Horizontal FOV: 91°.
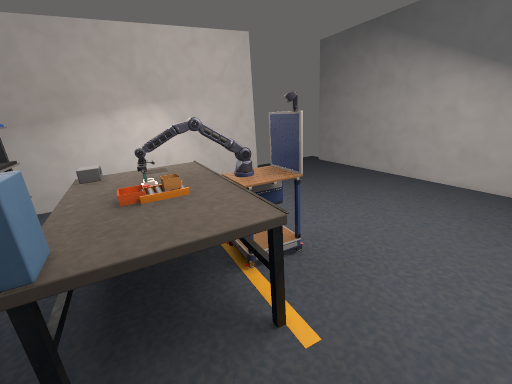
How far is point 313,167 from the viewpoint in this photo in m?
6.251

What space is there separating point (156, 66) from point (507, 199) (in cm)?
600.2

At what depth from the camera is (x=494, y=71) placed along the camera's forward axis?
3544 millimetres

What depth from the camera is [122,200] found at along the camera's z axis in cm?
181.4

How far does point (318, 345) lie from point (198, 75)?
4932 mm

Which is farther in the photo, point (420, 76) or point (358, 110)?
point (358, 110)

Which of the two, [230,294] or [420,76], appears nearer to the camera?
[230,294]

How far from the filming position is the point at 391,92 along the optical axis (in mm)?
4915

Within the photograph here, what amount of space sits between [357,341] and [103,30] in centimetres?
539.9

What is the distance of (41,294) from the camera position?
1.012 meters

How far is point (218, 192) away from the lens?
2000 mm

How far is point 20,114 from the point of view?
3902mm

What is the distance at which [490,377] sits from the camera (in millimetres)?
1357

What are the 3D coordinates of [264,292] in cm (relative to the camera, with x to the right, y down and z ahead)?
(7.1, 83.7, 209.5)

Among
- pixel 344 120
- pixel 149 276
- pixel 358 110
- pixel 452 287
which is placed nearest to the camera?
pixel 452 287

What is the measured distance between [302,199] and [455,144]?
8.774 ft

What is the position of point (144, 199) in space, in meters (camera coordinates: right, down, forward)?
(-0.823, 0.055, 1.856)

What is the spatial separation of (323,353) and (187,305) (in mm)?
1077

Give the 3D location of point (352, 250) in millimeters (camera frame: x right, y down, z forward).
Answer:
(1004, 608, 2615)

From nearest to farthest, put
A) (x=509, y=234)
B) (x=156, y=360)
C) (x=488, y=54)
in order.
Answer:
(x=156, y=360), (x=509, y=234), (x=488, y=54)

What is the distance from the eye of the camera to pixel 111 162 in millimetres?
4632

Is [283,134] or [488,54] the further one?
[488,54]

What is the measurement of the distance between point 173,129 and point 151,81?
3.196 metres
